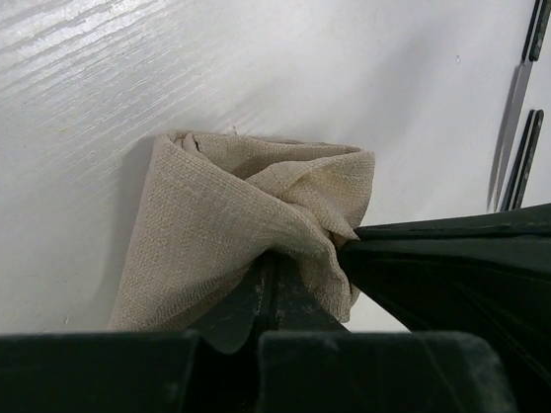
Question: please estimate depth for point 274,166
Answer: Approx. 5.0 inches.

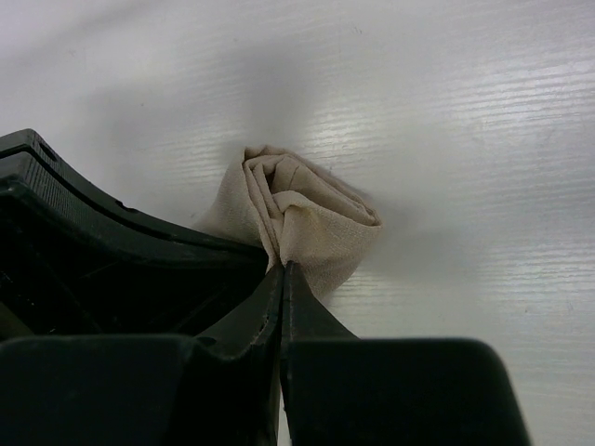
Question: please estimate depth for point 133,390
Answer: Approx. 1.2 inches.

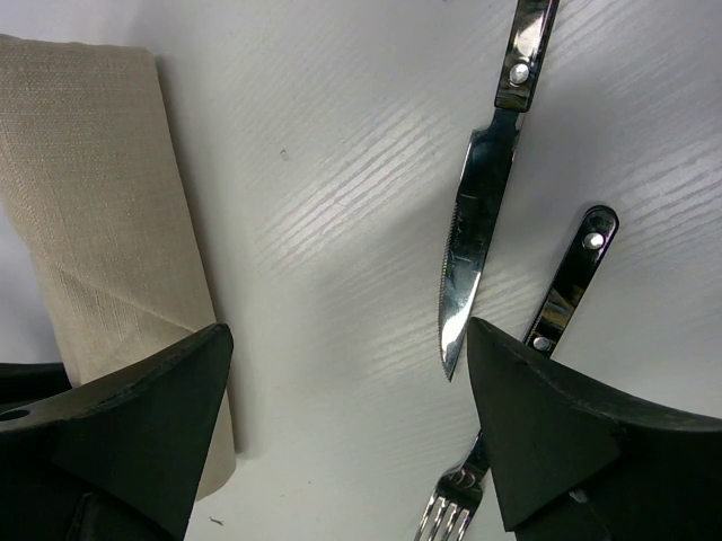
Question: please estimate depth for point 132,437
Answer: Approx. 3.4 inches.

